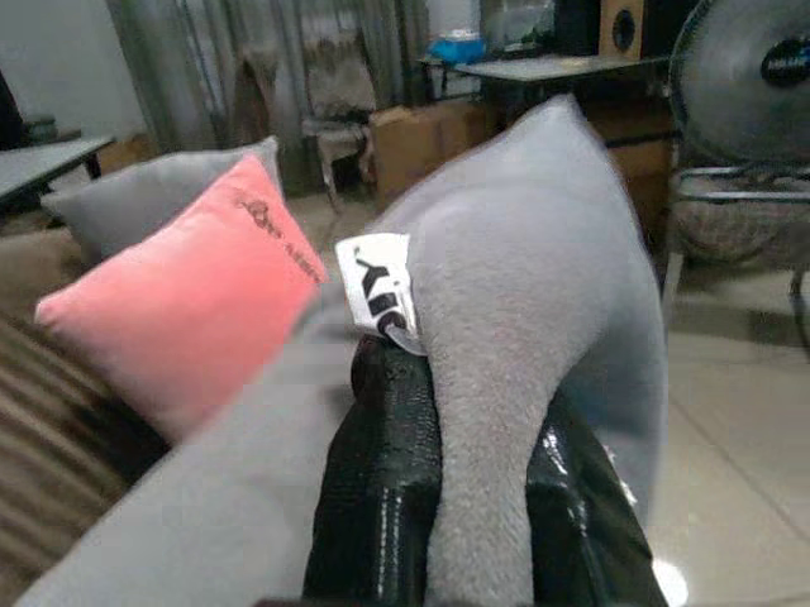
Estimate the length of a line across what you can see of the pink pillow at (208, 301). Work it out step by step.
Actual span ≈ 26.7 cm
Opposite edges: (103, 375), (303, 235)
Span in the image = √((303 - 103)² + (375 - 235)²) = 244 px
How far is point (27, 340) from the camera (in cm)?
59.6
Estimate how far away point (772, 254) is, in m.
1.11
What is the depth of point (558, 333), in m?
0.07
